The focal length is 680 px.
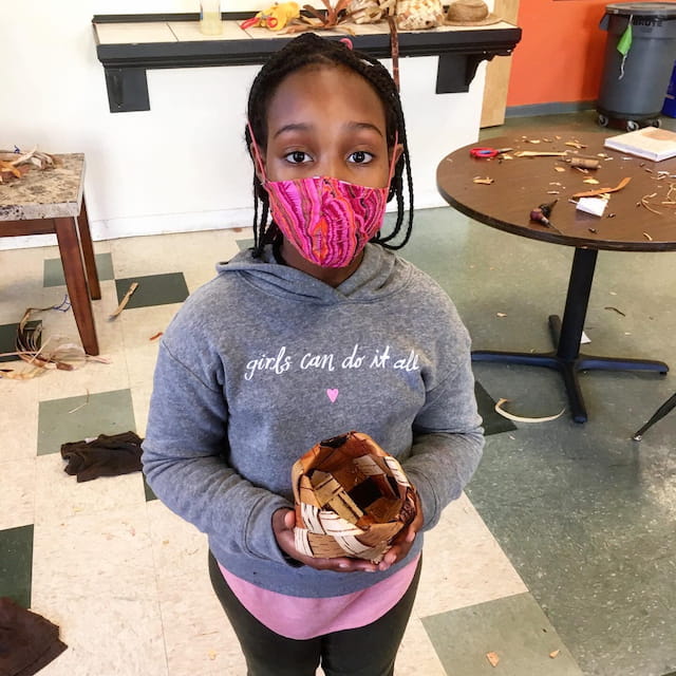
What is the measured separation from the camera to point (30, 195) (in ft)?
7.27

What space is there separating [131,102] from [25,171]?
0.84 meters

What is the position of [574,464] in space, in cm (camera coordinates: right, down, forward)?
(69, 37, 198)

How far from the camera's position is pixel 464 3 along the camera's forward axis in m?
3.07

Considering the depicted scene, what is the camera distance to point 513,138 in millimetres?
2498

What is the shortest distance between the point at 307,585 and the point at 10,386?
179 cm

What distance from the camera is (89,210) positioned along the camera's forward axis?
10.8ft

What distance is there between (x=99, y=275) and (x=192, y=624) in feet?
6.42

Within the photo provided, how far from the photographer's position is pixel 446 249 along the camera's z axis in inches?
130

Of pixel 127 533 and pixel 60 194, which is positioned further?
pixel 60 194

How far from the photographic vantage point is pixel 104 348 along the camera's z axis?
2.49m

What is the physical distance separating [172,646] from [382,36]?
236 centimetres

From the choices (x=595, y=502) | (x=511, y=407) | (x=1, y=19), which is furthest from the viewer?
(x=1, y=19)

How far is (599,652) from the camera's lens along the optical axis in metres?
1.45

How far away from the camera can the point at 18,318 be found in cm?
269

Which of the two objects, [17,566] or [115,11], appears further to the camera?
[115,11]

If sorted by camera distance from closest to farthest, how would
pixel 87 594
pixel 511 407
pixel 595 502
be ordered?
1. pixel 87 594
2. pixel 595 502
3. pixel 511 407

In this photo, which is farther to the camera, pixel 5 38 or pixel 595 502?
pixel 5 38

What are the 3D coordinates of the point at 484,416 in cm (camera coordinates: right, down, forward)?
(47, 25, 217)

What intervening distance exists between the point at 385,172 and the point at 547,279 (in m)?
2.41

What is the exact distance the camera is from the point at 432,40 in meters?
2.92

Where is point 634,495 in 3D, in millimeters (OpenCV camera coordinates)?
(815, 434, 1865)

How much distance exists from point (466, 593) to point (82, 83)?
267 cm
